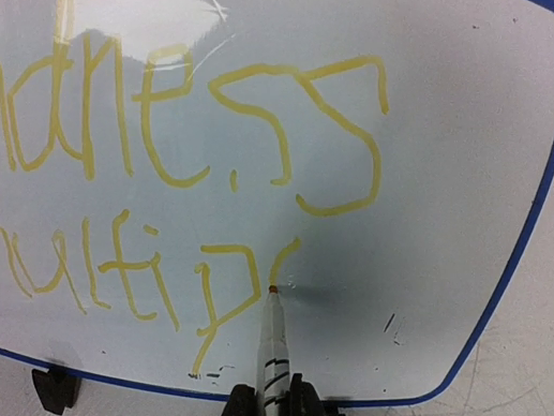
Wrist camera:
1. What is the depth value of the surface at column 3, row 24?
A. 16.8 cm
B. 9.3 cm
B
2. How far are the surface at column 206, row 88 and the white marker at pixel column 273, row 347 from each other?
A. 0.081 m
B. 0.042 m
A
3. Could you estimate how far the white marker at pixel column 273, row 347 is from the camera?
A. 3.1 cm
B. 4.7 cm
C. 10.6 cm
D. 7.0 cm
C
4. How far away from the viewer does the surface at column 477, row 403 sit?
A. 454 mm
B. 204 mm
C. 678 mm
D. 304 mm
B
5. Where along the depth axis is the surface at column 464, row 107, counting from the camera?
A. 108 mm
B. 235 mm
A
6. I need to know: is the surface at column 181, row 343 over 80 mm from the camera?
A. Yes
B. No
A
